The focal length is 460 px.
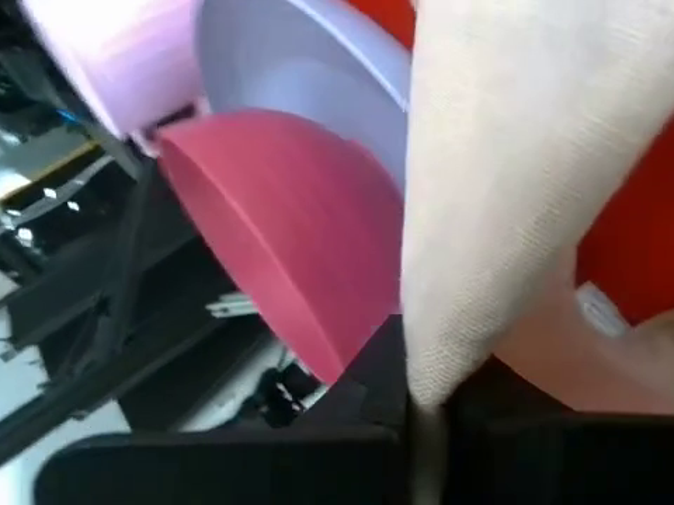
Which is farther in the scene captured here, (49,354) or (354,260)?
(49,354)

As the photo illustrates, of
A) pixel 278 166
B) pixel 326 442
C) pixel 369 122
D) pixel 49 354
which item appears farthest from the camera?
pixel 49 354

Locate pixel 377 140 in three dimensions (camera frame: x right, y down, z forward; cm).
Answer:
(2.0, -5.3, 21.8)

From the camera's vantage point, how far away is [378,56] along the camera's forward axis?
134mm

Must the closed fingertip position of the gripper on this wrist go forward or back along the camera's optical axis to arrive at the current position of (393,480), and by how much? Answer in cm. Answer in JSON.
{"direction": "back", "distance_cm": 7.2}

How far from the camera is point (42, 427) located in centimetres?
50.7

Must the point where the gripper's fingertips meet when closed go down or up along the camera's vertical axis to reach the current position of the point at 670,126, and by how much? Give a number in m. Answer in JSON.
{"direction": "up", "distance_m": 0.051}

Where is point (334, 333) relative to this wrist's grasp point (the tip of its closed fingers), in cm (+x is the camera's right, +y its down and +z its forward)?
(-1.9, 1.1, 6.1)

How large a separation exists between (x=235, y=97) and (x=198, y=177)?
0.067 m

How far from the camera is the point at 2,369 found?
2.776 meters

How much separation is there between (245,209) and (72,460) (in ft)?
0.405

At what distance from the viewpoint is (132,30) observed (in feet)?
0.849

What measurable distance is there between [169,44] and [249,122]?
0.121m

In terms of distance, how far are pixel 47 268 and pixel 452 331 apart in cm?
327.0

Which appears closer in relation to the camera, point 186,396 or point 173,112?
point 173,112

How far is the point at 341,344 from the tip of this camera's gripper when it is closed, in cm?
6.8

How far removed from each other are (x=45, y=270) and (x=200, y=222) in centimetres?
305.1

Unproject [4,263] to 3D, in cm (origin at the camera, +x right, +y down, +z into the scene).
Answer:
(-191.0, 6.1, 275.0)

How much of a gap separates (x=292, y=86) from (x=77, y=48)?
0.113 meters

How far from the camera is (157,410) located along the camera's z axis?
9.074ft

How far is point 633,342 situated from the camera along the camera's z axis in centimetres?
14.2

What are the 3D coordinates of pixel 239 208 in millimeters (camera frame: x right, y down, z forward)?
(-32, -15, 156)

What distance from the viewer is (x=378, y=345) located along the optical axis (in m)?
0.085

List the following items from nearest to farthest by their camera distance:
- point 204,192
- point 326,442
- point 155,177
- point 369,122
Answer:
point 326,442 < point 369,122 < point 204,192 < point 155,177

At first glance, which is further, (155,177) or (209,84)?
(155,177)

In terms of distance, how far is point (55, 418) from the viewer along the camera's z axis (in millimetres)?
511

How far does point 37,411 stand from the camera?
1.661 ft
